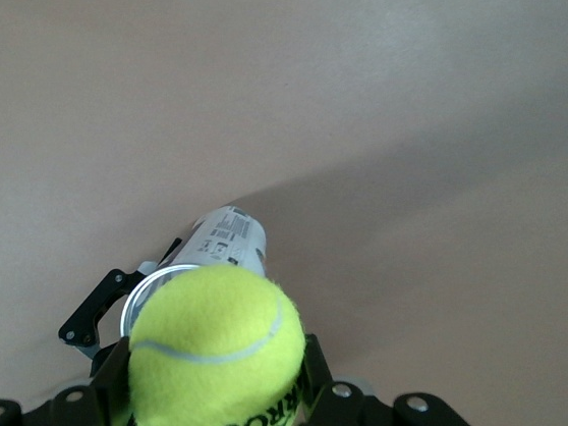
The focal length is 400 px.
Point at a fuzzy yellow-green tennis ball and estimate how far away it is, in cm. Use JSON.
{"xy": [218, 340], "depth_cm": 12.1}
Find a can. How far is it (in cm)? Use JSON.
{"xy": [225, 236], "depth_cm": 26.9}
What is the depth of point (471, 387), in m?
0.421
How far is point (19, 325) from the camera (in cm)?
43.7
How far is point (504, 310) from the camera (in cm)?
40.4
